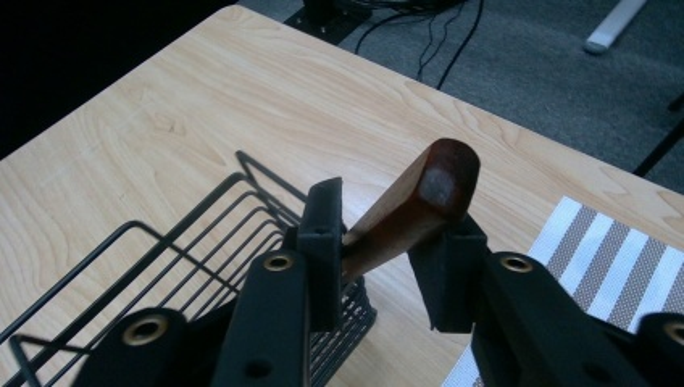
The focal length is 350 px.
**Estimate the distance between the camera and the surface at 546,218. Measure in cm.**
26.9 centimetres.

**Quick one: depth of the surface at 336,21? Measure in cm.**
147.8 centimetres.

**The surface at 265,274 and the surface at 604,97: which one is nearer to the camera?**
The surface at 265,274.

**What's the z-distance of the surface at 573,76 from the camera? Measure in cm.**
113.9 centimetres.

